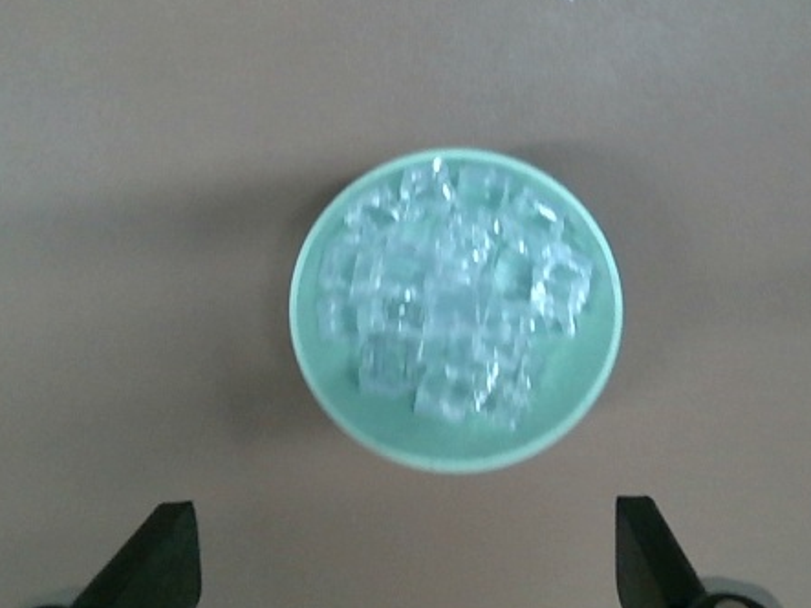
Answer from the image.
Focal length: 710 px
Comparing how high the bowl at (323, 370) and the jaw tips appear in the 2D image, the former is higher.
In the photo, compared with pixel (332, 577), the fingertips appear higher.
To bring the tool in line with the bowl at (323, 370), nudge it left.
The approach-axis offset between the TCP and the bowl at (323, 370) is 13.7 centimetres.
